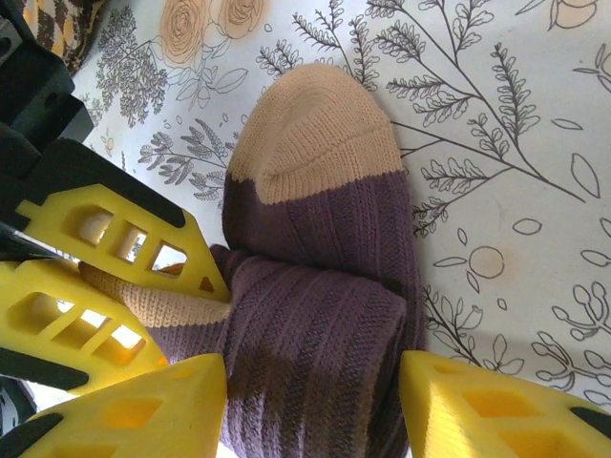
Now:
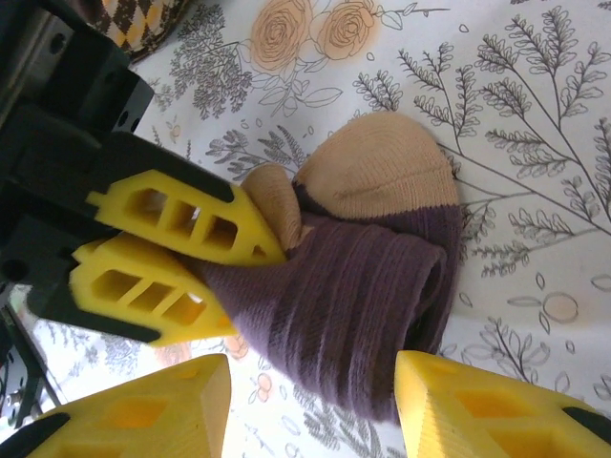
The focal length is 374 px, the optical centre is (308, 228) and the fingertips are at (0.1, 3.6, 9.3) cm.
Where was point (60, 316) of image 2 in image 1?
out of view
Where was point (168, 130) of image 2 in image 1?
[103, 144]
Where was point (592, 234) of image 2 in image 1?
[506, 174]
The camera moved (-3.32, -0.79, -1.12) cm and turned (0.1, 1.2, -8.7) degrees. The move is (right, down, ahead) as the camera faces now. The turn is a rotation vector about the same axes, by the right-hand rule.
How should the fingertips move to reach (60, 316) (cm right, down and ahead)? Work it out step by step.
Match in image 1: out of view, so can't triangulate
Depth ≈ 10.8 cm
Right of the camera ≈ -7.3 cm
Down from the camera ≈ 2.6 cm
Offset = (right, down, depth) - fingertips = (-7.3, 2.6, 10.8) - (0.1, 3.6, 9.3) = (-7.4, -1.0, 1.5) cm
Between the fingers? no
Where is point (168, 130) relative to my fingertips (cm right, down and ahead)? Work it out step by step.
Match in image 1: (103, 144)
Lens distortion: small
With the camera's turn undone = (103, 144) rotated by (-0.1, -1.2, 8.7) degrees = (108, 113)
Disparity in x = 108 - 168 = -60 px
Pixels from centre = 108 - 308 = -200 px
Depth = (focal length · move right - pixels from centre · move ahead) / disparity = (374 · (-3.32) - (-200) · (-1.12)) / (-60) = (-1241.68 - 224) / (-60) = -1465.68 / (-60) = 24.4 cm
Right of the camera = (x - centre x) · depth / focal length = (168 - 308) · 24.4 / 374 = -9.1 cm
Down from the camera = (y - centre y) · depth / focal length = (130 - 228) · 24.4 / 374 = -6.4 cm
Offset = (right, down, depth) - fingertips = (-9.1, -6.4, 24.4) - (0.1, 3.6, 9.3) = (-9.2, -10.0, 15.1) cm
Between the fingers? no
